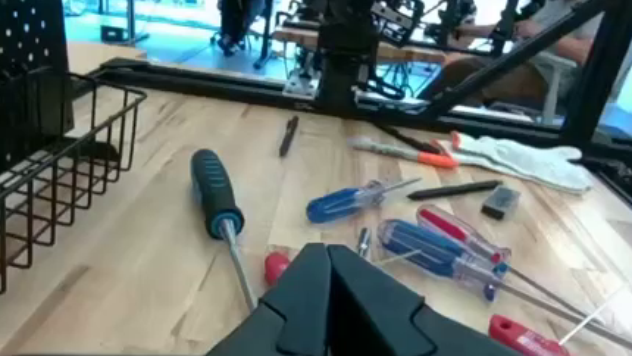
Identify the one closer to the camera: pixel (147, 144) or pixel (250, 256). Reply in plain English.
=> Comparing how far pixel (147, 144) and pixel (250, 256) are from the camera, the nearer is pixel (250, 256).
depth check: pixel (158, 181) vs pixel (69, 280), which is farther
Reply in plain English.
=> Between pixel (158, 181) and pixel (69, 280), the one lying at greater depth is pixel (158, 181).
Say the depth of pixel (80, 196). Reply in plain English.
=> Pixel (80, 196) lies at roughly 35.8 centimeters from the camera.
